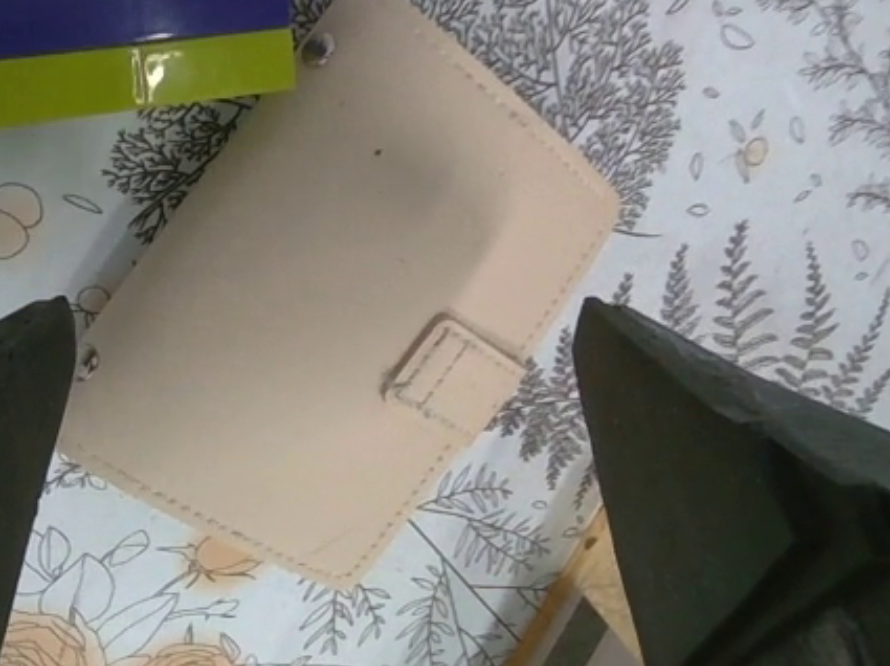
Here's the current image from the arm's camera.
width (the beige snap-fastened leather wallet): 106mm.
